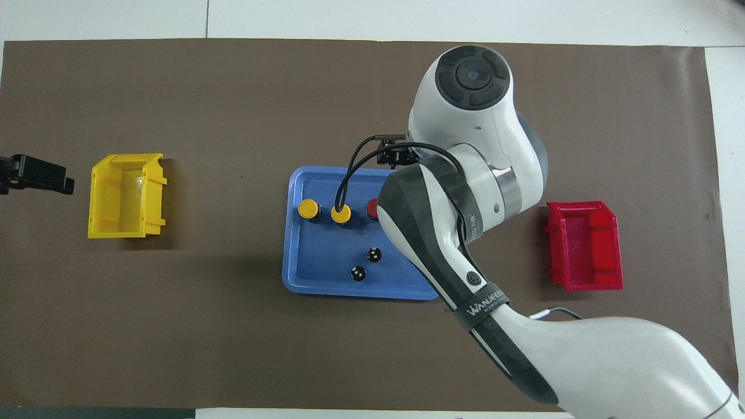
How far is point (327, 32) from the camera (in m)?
0.905
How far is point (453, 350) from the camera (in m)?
0.821
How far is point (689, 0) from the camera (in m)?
0.918
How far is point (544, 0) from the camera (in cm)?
91.4
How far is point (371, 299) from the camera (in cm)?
83.1
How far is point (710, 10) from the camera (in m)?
0.912
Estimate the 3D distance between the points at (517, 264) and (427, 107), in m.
0.559
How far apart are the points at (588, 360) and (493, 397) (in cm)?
57.4
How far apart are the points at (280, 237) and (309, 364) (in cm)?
26.9
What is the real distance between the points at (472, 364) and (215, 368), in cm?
52.7
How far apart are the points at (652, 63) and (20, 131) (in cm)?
140.9
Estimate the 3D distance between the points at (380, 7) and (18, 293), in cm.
100.0
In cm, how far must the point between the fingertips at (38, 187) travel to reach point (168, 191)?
31.9
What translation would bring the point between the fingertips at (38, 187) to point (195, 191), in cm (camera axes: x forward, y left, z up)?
31.8, -7.0, 1.0
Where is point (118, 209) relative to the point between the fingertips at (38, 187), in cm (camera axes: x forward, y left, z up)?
31.3, 9.2, -2.9
